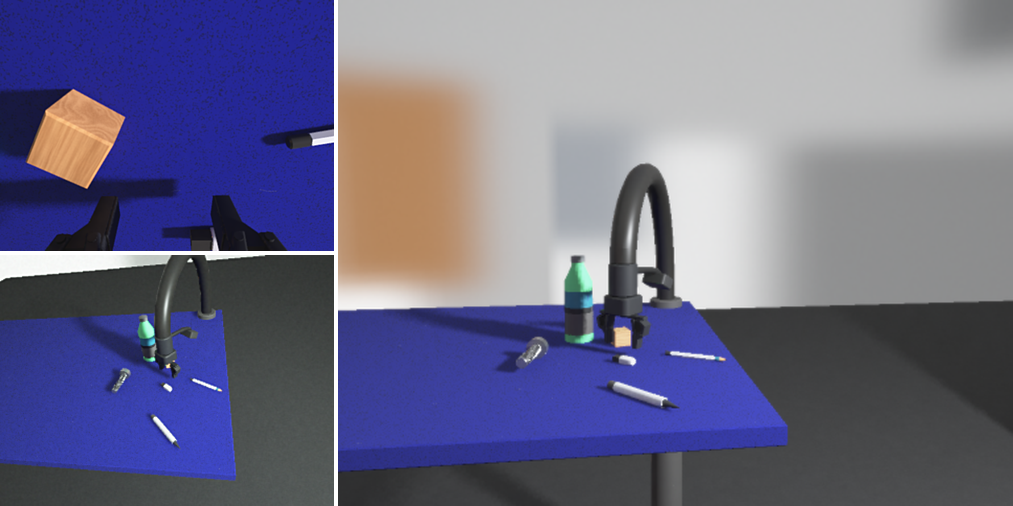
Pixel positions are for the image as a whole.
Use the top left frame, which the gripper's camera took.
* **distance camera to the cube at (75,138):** 9.6 centimeters
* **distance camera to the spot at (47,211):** 16.3 centimeters
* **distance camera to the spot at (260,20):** 10.2 centimeters
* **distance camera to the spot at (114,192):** 15.3 centimeters
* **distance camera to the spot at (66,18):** 10.3 centimeters
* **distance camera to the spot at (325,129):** 12.9 centimeters
